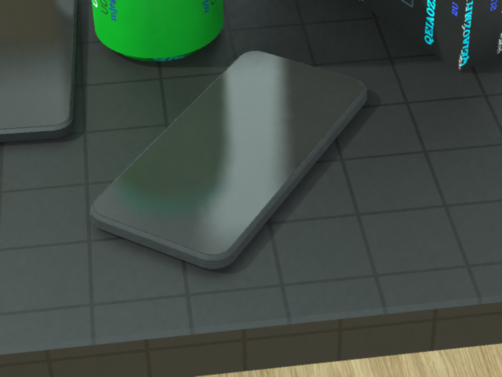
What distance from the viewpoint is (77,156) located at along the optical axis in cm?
62.7

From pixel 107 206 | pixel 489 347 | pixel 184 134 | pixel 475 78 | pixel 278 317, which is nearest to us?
pixel 278 317

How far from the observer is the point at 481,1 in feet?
2.15

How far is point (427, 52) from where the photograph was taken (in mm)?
691

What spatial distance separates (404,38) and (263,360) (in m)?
0.23

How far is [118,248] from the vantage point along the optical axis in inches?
22.63

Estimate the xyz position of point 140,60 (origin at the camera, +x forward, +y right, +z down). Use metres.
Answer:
(0.690, -0.059, -0.069)

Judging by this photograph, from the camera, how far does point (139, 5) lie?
2.168ft

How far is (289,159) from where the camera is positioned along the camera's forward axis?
60.9 centimetres

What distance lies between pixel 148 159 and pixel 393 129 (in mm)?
124

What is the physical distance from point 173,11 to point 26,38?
0.09 m

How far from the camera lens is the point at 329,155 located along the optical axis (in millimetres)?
623

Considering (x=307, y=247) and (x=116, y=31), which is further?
(x=116, y=31)

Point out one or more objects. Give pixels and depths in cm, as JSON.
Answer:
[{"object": "phone", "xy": [229, 159], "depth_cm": 60.9}]

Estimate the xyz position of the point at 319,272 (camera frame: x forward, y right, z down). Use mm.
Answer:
(560, 30, 37)

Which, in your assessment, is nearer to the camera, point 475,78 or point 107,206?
point 107,206

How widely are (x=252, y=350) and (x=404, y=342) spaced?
0.217ft

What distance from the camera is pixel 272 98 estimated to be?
2.122 ft
